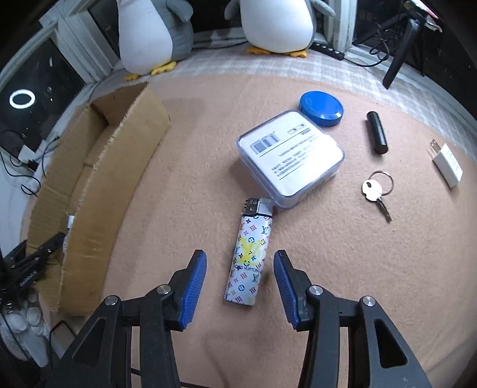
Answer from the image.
Input: In a horizontally flipped copy of this photo, which side of the black tube would the patterned lighter be on: left or right?
Output: Right.
Input: If the arm carries something sideways from the patterned lighter to the black tube, which direction does it move across the picture, left or right?
Output: Right.
Input: Compared with the right side of the image, does the left side show less or more of the blue round lid?
Output: Less.
